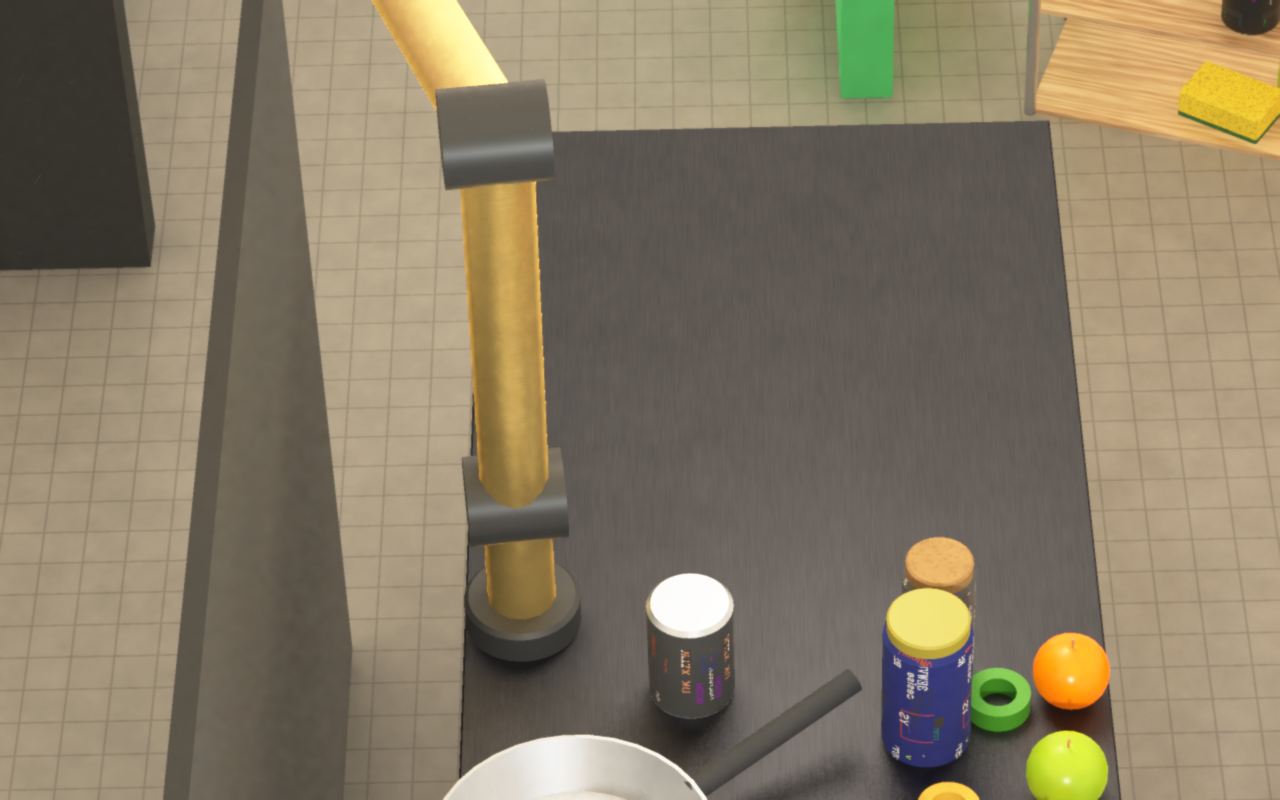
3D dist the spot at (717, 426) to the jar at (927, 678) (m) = 0.47
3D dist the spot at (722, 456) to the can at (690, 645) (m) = 0.34
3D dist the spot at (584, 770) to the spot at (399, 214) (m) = 1.78
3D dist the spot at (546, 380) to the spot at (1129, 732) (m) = 0.99
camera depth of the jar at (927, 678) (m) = 3.64
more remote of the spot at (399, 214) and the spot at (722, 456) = spot at (399, 214)
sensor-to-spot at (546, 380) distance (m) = 4.08
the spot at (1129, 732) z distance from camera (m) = 4.75
